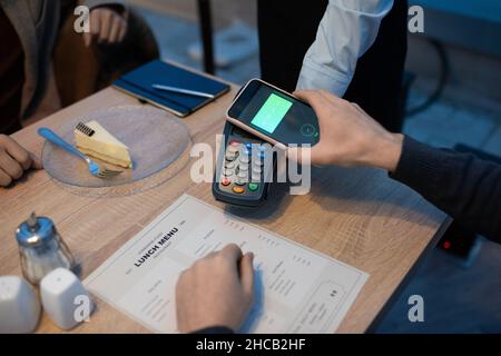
Question: Estimate, in the real 3D scene, the distance from the glass plate located at (144, 146) to the smartphone located at (274, 115).
(1) 10.0 cm (2) 47.6 cm (3) 4.6 cm (4) 21.8 cm
Answer: (4)

Question: The dessert fork on plate located at (77, 152) is how far from the camera?
(1) 49.3 cm (2) 107.2 cm (3) 22.7 cm
Answer: (2)

Question: The dark blue notebook located at (170, 79) and the dessert fork on plate located at (77, 152): distance?
(1) 5.9 cm (2) 3.0 cm (3) 23.4 cm (4) 11.8 cm
Answer: (3)

Question: Distance of the glass plate located at (144, 146) from the lens?
(1) 239.3 cm (2) 49.9 cm (3) 109.3 cm
Answer: (3)

Question: What's the camera's distance to the pen on notebook located at (183, 91)?
(1) 56.1 cm (2) 253.4 cm (3) 538.2 cm (4) 119.3 cm
Answer: (4)

Question: the depth at the salt shaker located at (41, 248)?
(1) 8.4 cm (2) 39.6 cm (3) 86.3 cm (4) 18.2 cm
Answer: (3)

Question: What's the length of the vector from the point at (255, 128) to the pen on notebook located at (183, 91)?
(1) 6.9 cm (2) 26.0 cm (3) 50.5 cm (4) 13.4 cm
Answer: (2)

Question: Has the dark blue notebook located at (170, 79) got more than 62 cm of space between it and the camera?
(1) Yes (2) No
Answer: (1)

